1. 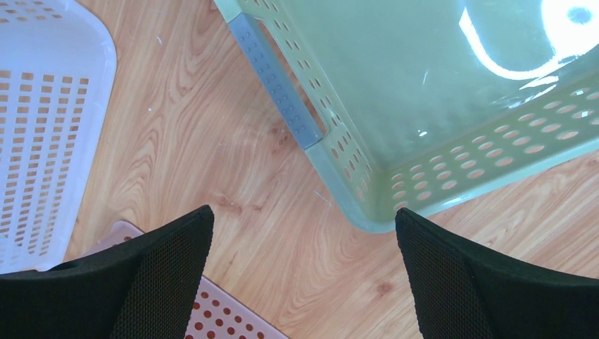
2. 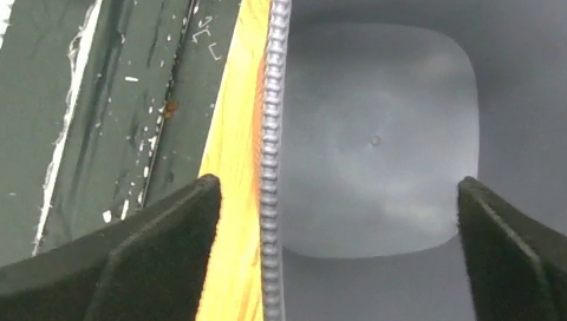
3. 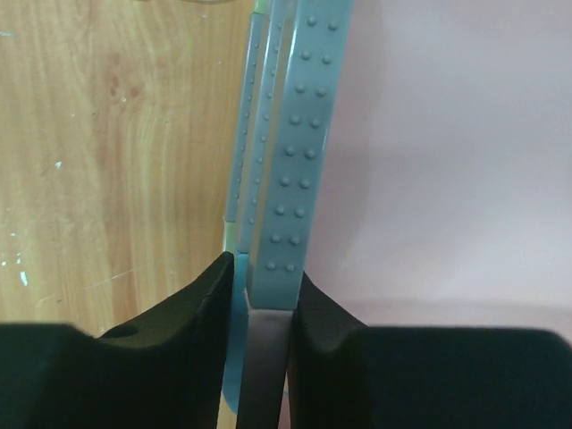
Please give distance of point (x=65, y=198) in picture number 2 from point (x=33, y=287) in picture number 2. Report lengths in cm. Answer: 35.0 centimeters.
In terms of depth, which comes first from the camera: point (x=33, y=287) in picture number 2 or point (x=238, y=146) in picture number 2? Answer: Point (x=33, y=287) in picture number 2.
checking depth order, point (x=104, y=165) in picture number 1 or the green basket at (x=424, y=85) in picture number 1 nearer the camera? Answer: The green basket at (x=424, y=85) in picture number 1.
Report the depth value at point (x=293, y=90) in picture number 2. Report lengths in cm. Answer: 41.9 centimeters.
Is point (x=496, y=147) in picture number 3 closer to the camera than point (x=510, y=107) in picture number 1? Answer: Nope.
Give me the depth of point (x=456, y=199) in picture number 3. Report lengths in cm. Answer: 27.9 centimeters.
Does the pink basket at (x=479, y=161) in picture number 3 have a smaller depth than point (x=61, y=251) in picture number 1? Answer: Yep.
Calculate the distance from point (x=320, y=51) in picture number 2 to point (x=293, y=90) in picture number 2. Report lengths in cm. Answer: 4.0 centimeters.
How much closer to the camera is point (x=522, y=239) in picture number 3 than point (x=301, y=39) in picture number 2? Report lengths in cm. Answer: 11.1 centimeters.
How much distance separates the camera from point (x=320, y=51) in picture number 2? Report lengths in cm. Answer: 41.9 centimeters.
